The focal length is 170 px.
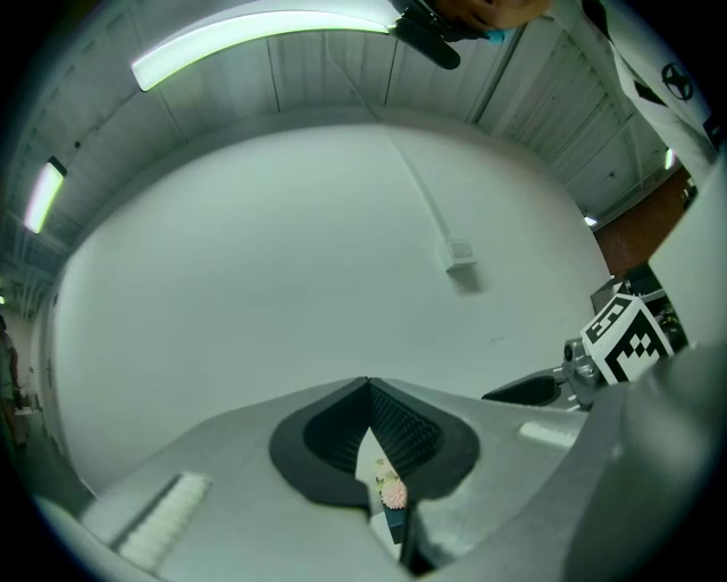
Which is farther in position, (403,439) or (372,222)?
(372,222)

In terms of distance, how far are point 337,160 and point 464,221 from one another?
50.2 centimetres

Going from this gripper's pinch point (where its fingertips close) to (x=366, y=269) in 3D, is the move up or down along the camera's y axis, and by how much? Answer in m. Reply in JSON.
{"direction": "up", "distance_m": 0.111}

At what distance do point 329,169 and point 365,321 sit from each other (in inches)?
20.95

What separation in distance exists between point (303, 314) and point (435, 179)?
660 mm

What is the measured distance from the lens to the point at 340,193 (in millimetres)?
492

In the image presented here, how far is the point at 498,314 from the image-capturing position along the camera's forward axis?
426 millimetres

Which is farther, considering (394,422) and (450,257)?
(450,257)

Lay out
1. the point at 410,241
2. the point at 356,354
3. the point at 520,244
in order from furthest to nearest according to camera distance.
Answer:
the point at 520,244 → the point at 410,241 → the point at 356,354

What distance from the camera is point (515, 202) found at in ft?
1.978

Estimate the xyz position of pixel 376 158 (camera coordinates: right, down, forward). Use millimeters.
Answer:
(41, -521, 564)

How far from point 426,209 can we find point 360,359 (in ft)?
1.589

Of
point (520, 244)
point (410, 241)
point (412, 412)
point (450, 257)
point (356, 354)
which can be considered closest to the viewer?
point (412, 412)

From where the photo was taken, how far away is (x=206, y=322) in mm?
345

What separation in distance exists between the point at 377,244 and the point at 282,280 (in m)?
0.260

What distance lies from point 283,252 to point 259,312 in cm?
16.2

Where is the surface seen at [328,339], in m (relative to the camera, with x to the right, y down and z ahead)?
(-0.082, 0.102, 0.368)

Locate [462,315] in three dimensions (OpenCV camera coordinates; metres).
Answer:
(0.254, 0.058, 0.414)

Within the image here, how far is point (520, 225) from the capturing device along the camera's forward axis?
1.828 ft

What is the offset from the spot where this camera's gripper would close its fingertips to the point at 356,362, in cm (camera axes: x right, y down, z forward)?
(-2.9, 9.6, 24.9)

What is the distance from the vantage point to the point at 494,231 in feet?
1.700

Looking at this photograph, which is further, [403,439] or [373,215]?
[373,215]

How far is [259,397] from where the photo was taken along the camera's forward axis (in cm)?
31.3

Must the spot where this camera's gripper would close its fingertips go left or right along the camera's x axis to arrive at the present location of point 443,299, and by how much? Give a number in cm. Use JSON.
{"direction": "right", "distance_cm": 19.2}

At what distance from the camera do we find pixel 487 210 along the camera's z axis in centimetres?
54.7

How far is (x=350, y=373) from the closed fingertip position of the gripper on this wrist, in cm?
27.2

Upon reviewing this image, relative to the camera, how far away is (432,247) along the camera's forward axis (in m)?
0.463
